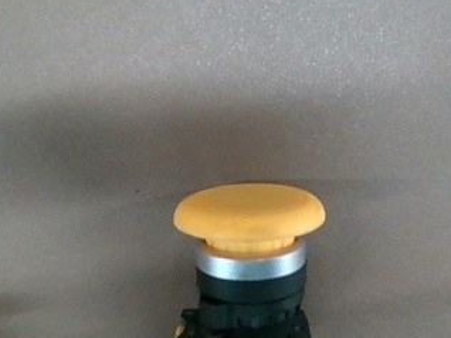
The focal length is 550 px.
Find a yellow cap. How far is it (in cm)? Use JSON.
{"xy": [251, 219], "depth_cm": 14.4}
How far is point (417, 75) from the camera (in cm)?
16.0
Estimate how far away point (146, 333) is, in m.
0.168
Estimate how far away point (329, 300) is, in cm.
17.1
